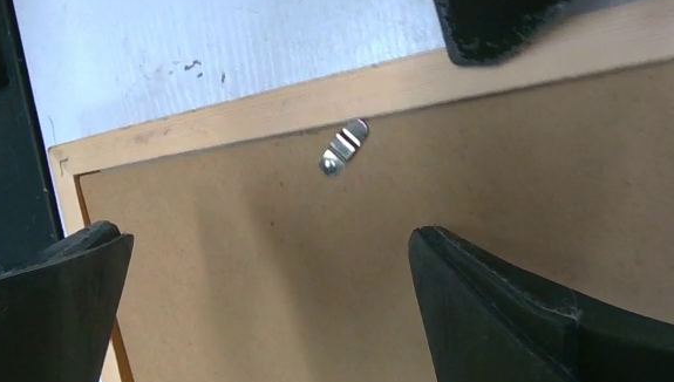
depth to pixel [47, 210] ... 10.1 in
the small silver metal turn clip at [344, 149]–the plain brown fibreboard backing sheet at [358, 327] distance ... 2.5 in
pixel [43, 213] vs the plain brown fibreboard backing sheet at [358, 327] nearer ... the plain brown fibreboard backing sheet at [358, 327]
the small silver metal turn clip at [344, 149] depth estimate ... 6.7 in
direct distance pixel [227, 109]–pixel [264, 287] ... 2.7 in
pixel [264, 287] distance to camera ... 7.7 in
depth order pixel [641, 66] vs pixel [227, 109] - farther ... pixel [227, 109]
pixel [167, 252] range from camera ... 8.4 in
